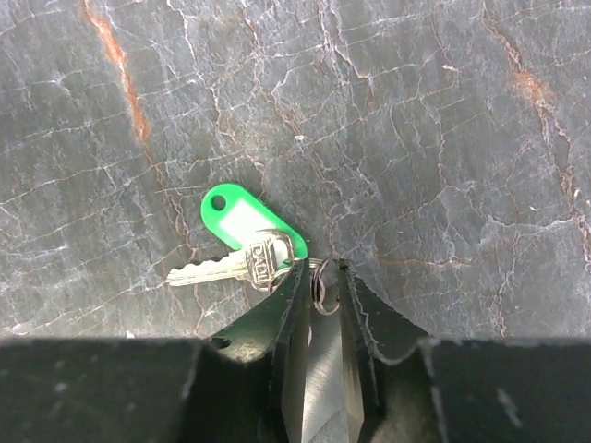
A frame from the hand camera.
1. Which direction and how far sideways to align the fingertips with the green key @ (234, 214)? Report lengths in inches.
left by 1.4 inches
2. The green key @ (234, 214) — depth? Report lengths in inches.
approx. 6.3 inches
